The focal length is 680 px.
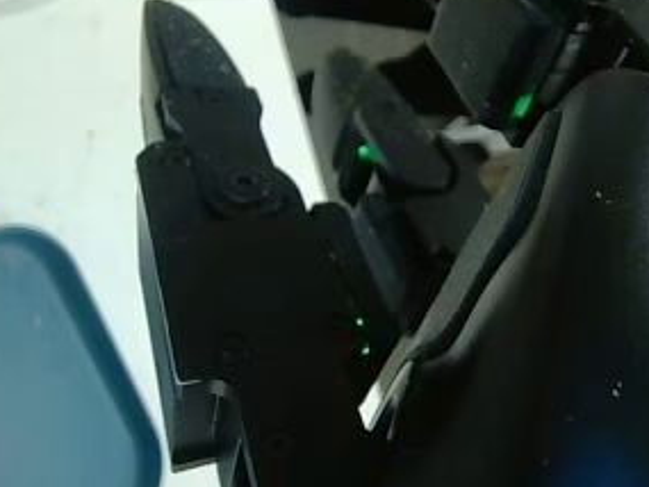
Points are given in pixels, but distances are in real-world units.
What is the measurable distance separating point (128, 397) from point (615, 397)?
1.053ft

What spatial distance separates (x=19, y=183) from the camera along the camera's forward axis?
316 mm

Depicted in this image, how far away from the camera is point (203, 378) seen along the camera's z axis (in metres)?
0.076

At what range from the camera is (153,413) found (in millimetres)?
364

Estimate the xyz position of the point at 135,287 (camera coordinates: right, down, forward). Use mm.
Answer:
(-99, 23, 372)

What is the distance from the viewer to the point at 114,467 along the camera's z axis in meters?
0.337

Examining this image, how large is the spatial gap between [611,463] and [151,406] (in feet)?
1.110

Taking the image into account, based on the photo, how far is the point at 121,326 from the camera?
0.359 meters

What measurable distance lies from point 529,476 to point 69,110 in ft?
1.103

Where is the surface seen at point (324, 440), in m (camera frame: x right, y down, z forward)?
(0.000, 0.020, 0.072)

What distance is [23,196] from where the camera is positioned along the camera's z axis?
31.7 centimetres

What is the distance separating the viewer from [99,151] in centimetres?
36.2

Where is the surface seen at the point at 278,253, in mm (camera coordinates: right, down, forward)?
(-6, 1, 86)

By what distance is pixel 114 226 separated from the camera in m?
0.365

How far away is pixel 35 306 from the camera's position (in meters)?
0.311
